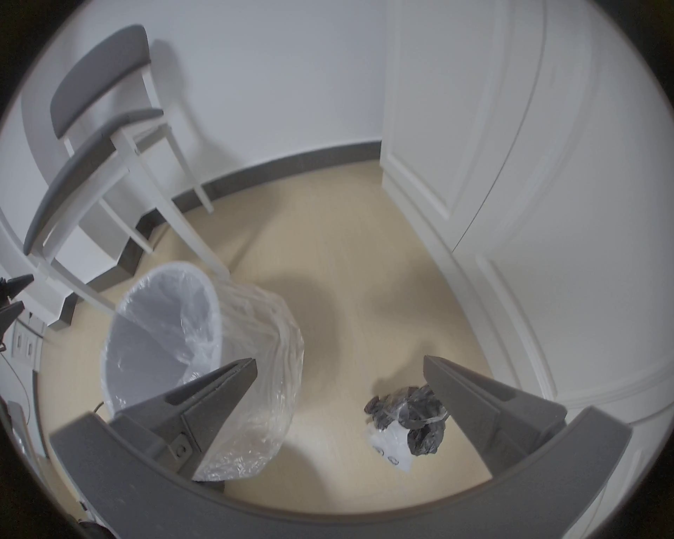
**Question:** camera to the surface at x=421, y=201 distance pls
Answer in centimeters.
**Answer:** 41.0 cm

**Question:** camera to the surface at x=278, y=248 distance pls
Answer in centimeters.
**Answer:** 50.3 cm

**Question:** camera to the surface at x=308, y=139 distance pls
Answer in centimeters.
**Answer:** 61.1 cm

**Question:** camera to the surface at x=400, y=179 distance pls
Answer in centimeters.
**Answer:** 47.3 cm

